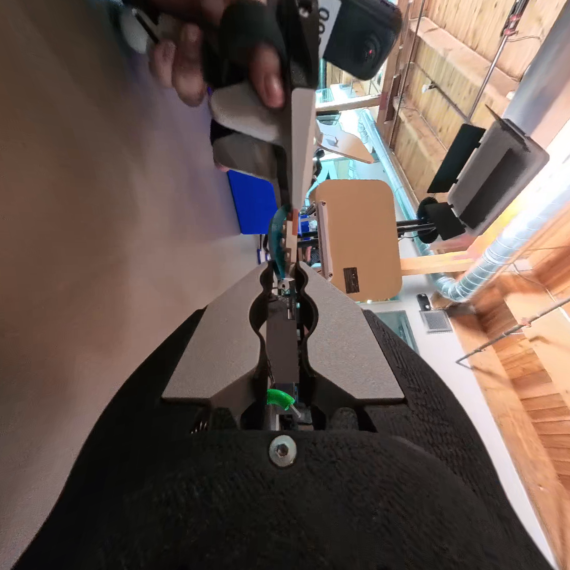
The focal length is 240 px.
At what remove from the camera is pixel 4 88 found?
9.0 centimetres

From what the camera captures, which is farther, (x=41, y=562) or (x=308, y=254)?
(x=308, y=254)

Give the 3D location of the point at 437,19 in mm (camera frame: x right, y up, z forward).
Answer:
(2616, 4549, 4096)

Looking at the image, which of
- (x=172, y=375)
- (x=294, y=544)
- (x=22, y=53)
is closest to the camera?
(x=294, y=544)

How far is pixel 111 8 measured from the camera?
0.15 m

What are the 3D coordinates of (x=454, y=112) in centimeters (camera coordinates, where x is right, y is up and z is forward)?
(278.1, 283.0, 393.4)

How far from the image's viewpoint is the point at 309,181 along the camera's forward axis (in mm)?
148

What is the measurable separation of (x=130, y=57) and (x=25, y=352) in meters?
0.20

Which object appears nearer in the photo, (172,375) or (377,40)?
(172,375)

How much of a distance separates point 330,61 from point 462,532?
281mm

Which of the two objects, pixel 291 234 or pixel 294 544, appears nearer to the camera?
pixel 294 544

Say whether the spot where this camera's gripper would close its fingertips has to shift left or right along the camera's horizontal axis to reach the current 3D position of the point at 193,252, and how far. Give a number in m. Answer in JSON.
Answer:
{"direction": "left", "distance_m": 0.088}

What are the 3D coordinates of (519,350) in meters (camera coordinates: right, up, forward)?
(3.049, -0.852, 3.111)

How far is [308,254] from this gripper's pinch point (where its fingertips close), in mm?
1300

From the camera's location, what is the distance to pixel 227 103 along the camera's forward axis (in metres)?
0.13

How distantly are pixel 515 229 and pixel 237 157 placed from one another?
9.302ft

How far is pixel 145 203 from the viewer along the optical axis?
0.17m

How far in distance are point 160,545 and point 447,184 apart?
3.532ft

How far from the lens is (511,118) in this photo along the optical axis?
1.80 metres

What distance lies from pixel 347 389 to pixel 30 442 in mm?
117

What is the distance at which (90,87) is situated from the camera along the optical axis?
0.13 meters

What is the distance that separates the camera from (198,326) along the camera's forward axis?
0.09m

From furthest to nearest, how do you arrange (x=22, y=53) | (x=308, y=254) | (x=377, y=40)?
(x=308, y=254)
(x=377, y=40)
(x=22, y=53)

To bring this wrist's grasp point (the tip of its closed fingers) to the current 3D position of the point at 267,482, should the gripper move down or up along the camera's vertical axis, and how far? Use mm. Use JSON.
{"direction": "down", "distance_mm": 51}

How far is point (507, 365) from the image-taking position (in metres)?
3.33

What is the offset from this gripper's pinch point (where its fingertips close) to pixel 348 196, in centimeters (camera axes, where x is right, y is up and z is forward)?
(17.6, 23.3, 51.1)

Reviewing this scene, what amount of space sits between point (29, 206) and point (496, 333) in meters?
4.69
